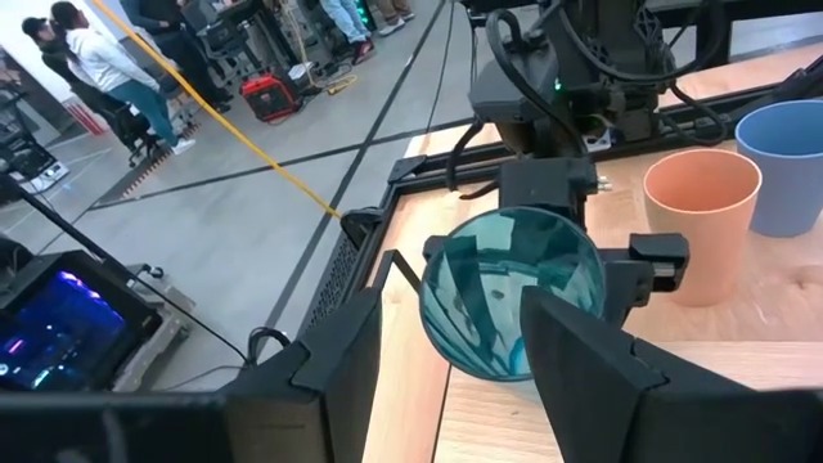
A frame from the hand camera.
### If this photo were mirrored top-to-bottom, would the orange cup appear on the right or left of the teal tumbler?
right

### Imagine walking toward the camera from a point far beyond both objects along its line of sight. Which would you reach second, the teal tumbler or the orange cup?
the teal tumbler

### Would nudging the teal tumbler leftward in the camera's view give it more room from the orange cup?
yes

